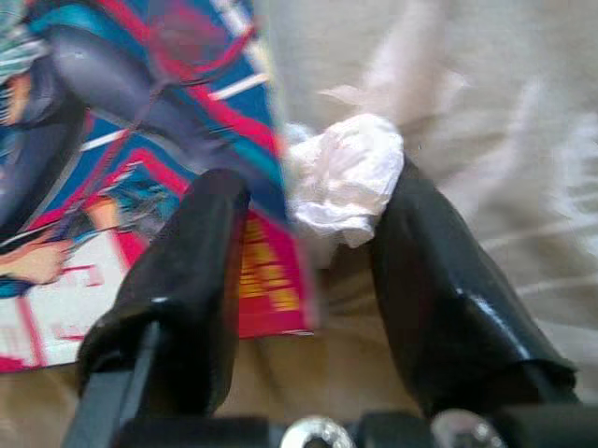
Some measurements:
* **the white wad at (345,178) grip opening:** 2.8 centimetres
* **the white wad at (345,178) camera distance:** 7.9 centimetres
